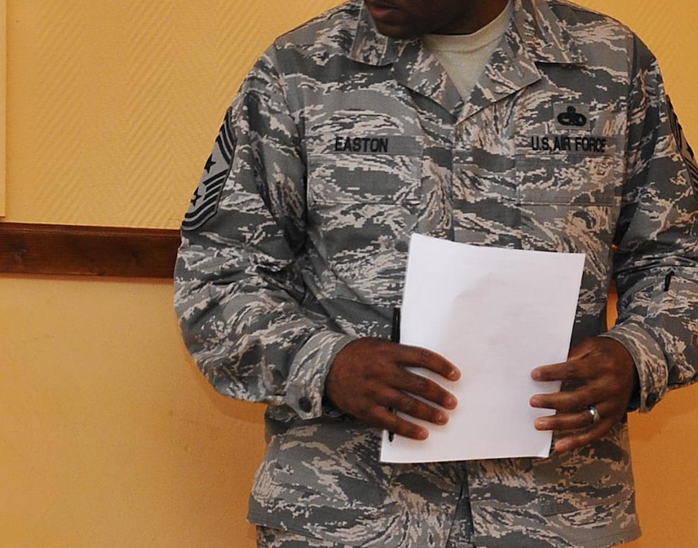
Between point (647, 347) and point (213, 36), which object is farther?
point (213, 36)

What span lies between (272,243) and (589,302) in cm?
47

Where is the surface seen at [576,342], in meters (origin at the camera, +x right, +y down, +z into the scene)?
(0.33, 0.10, 2.54)

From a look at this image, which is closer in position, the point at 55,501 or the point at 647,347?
the point at 647,347

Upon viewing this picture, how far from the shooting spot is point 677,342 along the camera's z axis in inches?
99.2

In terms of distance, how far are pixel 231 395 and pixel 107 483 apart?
0.60 meters

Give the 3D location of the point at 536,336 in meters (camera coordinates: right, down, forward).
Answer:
(0.26, 0.09, 2.42)

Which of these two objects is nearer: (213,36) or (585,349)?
(585,349)

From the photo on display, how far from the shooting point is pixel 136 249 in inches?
119

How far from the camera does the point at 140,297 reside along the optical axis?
120 inches

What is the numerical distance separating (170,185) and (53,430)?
0.47 m

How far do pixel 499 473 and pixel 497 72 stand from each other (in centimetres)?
58

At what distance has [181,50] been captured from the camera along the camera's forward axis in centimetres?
308

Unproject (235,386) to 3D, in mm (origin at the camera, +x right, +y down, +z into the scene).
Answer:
(-163, 161, 2491)

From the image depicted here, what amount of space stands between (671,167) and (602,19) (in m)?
0.25

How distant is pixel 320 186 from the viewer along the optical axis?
99.4 inches

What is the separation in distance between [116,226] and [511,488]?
0.92 metres

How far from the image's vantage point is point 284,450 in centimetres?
252

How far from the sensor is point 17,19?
3.00m

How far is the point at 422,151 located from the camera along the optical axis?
2512 mm

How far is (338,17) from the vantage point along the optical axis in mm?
2633
